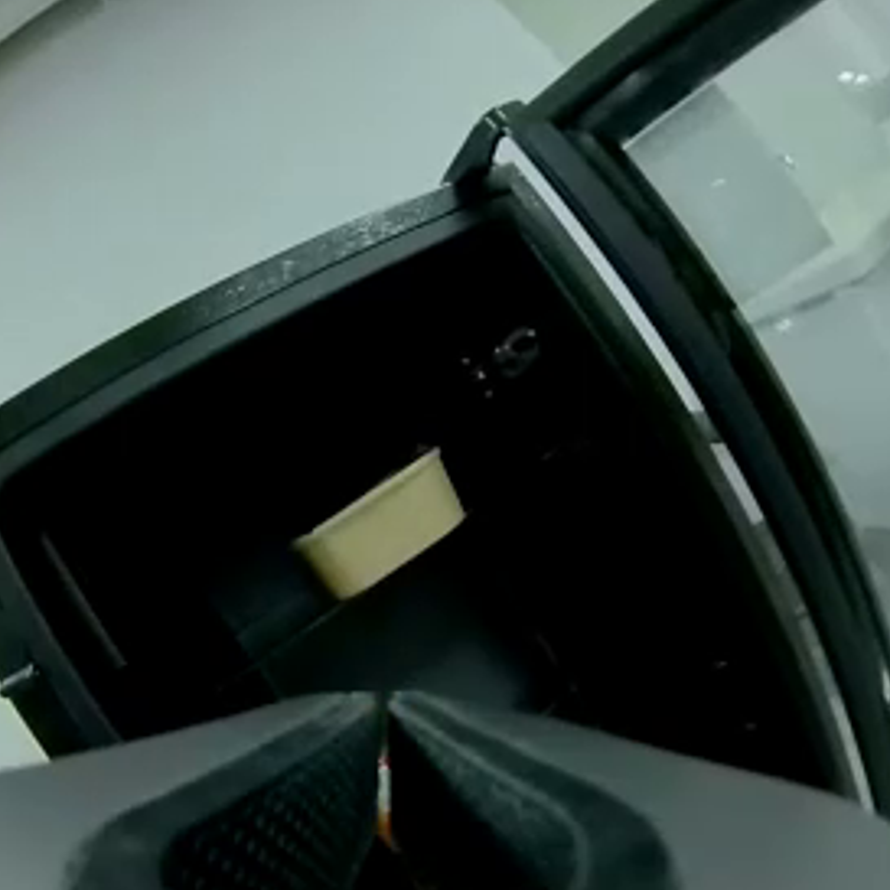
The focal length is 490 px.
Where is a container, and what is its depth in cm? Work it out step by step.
Position in the image: (386, 529)
Opposite edges: (316, 575), (451, 484)
Span in the image = sqrt((451 - 316)^2 + (575 - 484)^2) = 163 px
Real span: about 9.8 cm
Depth = focal length * real span / span in the image = 490 * 9.8 / 163 = 29.5 cm
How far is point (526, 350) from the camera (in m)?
0.299
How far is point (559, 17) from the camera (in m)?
1.344
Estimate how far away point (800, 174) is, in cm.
18.6
